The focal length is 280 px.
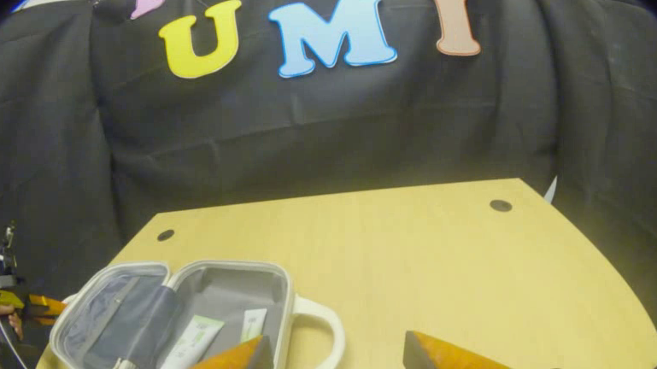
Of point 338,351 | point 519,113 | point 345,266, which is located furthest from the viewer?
point 519,113

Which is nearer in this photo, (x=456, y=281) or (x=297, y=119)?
(x=456, y=281)

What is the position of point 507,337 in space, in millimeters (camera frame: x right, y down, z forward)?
(236, 208, 257)

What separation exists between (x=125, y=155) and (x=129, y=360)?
834 mm

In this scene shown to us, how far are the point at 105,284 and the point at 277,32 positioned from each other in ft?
2.54

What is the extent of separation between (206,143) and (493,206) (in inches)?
31.60

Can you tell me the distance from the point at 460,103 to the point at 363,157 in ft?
1.10

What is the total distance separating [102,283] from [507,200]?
886 millimetres

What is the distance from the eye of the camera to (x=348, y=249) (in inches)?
19.54

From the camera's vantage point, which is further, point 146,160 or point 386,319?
point 146,160

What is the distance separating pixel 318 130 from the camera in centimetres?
76.8

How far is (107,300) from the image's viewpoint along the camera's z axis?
0.980 ft

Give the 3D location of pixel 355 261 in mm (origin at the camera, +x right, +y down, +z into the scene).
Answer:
(48, 147, 462)

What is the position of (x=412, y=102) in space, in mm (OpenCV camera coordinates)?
(224, -261, 723)

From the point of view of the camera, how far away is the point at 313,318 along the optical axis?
0.35 meters

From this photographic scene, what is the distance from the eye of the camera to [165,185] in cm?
83.8

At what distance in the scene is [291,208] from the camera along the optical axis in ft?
2.26

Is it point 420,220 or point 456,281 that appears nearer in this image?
point 456,281

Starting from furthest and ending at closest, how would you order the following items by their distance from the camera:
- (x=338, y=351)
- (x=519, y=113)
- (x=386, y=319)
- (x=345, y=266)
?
(x=519, y=113), (x=345, y=266), (x=386, y=319), (x=338, y=351)

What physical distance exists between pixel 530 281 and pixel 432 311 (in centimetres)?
18.7

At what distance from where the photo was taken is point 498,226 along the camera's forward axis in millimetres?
501

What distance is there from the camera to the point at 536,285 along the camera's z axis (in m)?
0.33

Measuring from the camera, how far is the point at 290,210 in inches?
26.66
